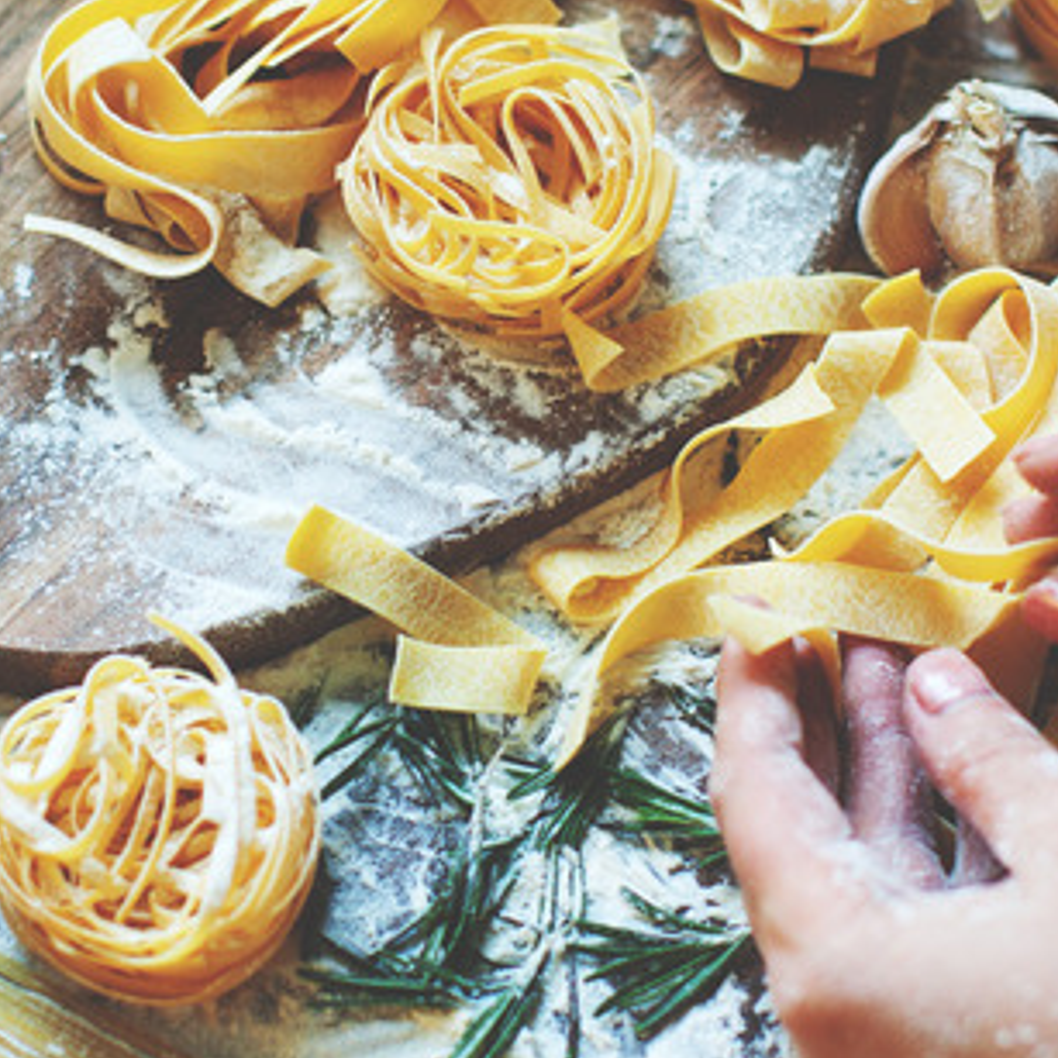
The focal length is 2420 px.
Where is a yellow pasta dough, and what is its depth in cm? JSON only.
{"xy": [153, 828], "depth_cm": 40.4}
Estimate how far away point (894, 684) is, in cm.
41.2
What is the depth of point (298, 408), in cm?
44.7
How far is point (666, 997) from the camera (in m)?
0.411
